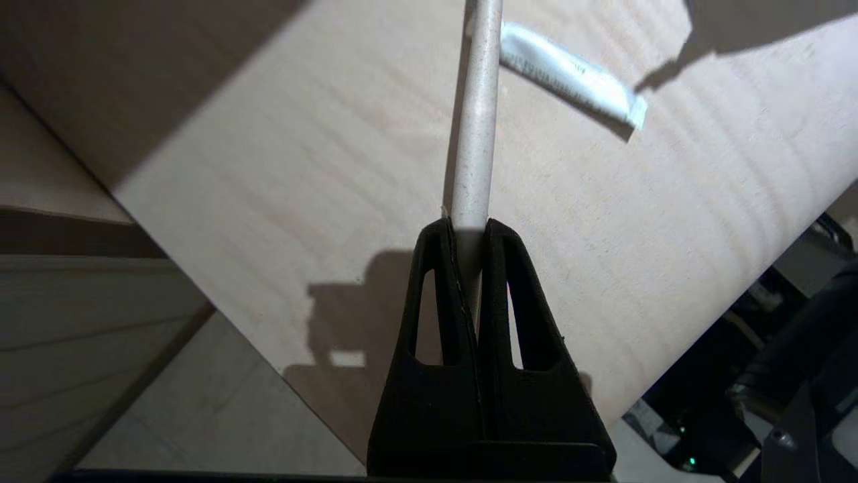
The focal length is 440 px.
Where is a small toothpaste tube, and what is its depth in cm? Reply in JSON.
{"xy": [576, 79], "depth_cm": 15.6}
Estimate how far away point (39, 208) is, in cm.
14.0
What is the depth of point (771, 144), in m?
0.165
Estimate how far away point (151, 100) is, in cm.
16.8
